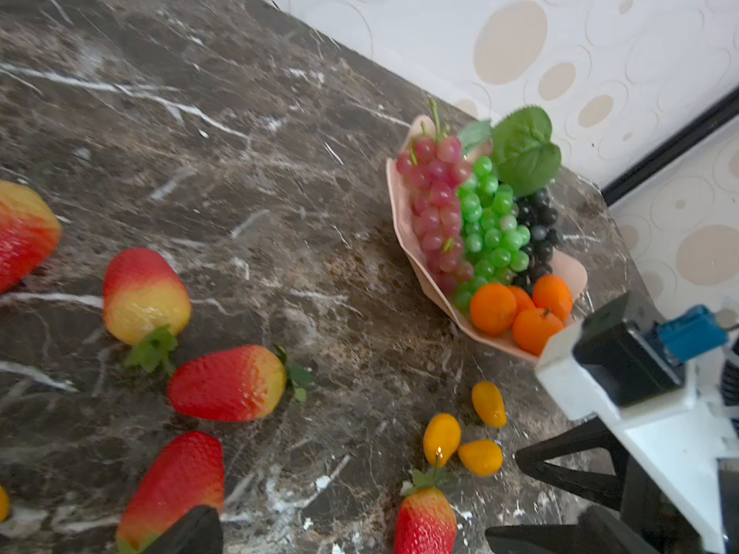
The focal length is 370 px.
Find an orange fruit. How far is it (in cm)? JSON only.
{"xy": [494, 307], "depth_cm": 32.1}
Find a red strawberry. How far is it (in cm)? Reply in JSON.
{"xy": [182, 484], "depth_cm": 17.1}
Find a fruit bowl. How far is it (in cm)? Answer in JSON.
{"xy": [570, 268], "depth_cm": 40.7}
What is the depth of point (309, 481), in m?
0.230
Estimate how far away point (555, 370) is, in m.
0.154
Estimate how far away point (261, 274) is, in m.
0.269
